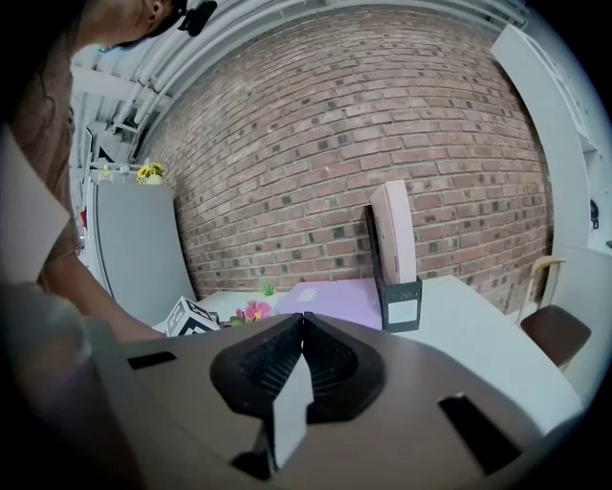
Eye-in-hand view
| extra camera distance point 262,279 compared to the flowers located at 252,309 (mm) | 433 |
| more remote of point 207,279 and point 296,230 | point 207,279 |
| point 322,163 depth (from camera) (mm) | 519 |
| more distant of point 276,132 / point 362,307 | point 276,132 |
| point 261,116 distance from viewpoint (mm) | 549 |
